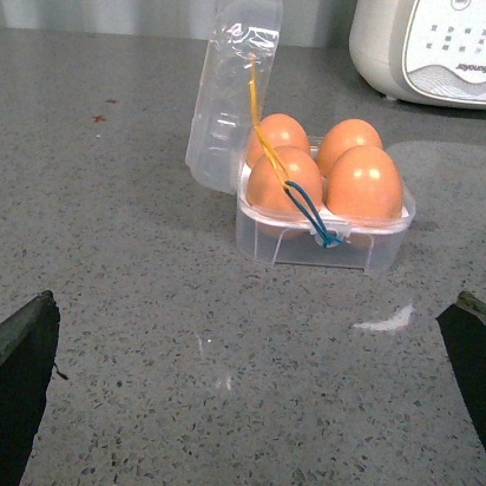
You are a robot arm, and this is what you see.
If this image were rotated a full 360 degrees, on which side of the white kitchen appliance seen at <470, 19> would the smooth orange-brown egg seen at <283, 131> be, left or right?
left
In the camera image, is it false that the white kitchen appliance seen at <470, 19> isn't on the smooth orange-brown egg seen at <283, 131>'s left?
no
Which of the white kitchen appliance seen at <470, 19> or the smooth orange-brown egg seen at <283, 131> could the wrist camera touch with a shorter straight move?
the smooth orange-brown egg
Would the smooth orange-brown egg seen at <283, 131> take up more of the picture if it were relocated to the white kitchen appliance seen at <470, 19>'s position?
no
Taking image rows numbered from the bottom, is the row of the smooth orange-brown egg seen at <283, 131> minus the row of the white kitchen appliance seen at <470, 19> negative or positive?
negative
